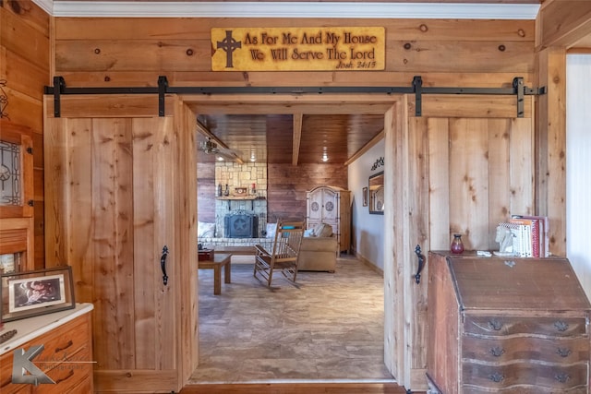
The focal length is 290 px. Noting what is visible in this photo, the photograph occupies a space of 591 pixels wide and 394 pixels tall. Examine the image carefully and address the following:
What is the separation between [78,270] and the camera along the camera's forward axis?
6.22 ft

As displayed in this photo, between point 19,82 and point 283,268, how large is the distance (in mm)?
3559

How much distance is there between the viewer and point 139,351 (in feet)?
6.23

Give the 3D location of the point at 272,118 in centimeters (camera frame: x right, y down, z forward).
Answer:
(-31, -107, 396)

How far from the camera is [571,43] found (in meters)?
1.83

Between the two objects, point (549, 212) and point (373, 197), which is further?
point (373, 197)

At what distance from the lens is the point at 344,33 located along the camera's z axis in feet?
6.34

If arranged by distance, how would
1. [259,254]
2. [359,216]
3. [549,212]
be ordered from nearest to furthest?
1. [549,212]
2. [259,254]
3. [359,216]

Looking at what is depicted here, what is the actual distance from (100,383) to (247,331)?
47.8 inches

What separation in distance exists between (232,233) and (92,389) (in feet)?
20.3

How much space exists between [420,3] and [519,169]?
4.17 ft

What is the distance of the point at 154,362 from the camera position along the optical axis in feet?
6.22

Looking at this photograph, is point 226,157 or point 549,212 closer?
point 549,212

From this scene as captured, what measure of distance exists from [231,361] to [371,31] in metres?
2.60

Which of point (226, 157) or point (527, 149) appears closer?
point (527, 149)

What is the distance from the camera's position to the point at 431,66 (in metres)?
1.94

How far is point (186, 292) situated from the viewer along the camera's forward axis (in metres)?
1.97

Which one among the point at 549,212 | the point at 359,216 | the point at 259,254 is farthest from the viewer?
the point at 359,216

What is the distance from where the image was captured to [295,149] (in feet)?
18.6

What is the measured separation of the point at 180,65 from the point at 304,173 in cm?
611

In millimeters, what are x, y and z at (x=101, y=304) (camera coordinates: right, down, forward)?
(-1270, 706, 1897)

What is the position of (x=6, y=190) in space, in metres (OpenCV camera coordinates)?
(-1.52, -0.03, 1.53)

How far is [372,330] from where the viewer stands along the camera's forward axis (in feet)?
9.16
